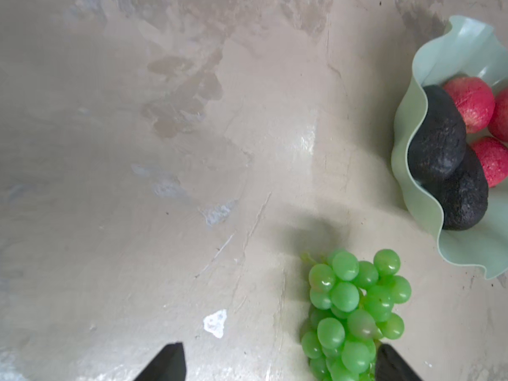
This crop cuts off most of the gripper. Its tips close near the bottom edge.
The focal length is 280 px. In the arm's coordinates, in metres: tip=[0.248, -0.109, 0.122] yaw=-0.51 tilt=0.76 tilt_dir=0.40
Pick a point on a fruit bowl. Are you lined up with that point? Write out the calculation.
Fruit bowl: pixel (469, 52)
Spot straight below the gripper: (191, 300)
Error right in the image: about 0.257 m
Error up in the image: about 0.212 m
Image right, in the arm's axes = (cos(yaw), sin(yaw)) = (cos(-0.51), sin(-0.51)) = (0.873, -0.488)
Image up, in the arm's axes = (-sin(yaw), cos(yaw)) = (0.488, 0.873)
Move = error right * image right + error up * image up = 0.257 * (0.873, -0.488) + 0.212 * (0.488, 0.873) = (0.328, 0.060) m
Target = tip + move = (0.248, -0.109) + (0.328, 0.060) = (0.576, -0.049) m
Length of the move = sqrt(0.328^2 + 0.060^2) = 0.333 m
Lined up (within 0.02 m)? 0.333 >= 0.02, so no
